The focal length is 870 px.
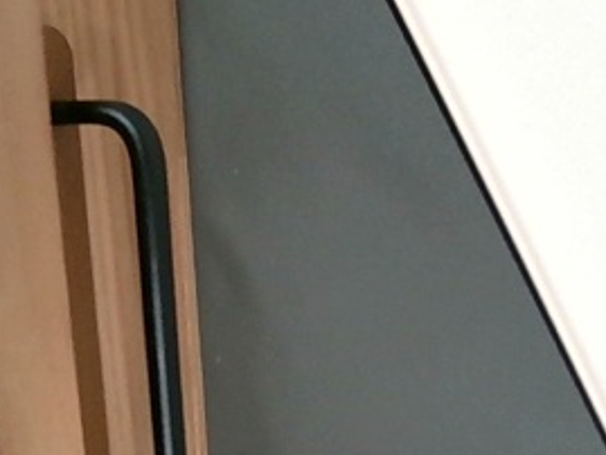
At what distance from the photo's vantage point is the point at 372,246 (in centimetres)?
38.2

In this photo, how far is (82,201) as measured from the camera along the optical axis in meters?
0.28

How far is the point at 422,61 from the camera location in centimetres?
36.3

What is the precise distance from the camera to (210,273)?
1.312ft

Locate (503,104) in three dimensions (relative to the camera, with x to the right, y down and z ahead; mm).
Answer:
(80, -48, 360)

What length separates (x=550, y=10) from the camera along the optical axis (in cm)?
35.1

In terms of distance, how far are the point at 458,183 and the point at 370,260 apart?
0.163 ft

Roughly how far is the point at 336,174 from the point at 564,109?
0.314ft

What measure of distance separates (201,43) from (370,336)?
148 millimetres

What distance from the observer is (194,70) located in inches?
15.22

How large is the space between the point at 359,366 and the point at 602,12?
17.6cm

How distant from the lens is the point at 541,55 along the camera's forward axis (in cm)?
35.4

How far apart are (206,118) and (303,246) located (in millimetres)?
71

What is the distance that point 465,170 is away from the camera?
14.52 inches

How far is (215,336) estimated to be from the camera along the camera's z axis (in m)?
0.40

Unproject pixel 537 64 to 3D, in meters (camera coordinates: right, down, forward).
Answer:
(0.092, -0.063, 0.355)

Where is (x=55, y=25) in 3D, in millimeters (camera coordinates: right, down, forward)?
(-76, -61, 272)
